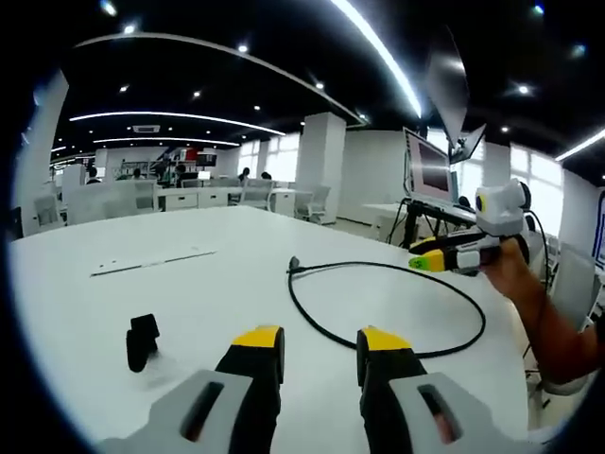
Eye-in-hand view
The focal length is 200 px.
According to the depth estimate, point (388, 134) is 4435mm from the camera.
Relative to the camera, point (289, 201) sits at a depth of 3111mm.
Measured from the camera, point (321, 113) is 3999mm away.
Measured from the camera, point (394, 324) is 229mm away.
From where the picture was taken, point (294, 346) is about 183mm away.
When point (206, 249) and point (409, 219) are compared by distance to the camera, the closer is point (206, 249).
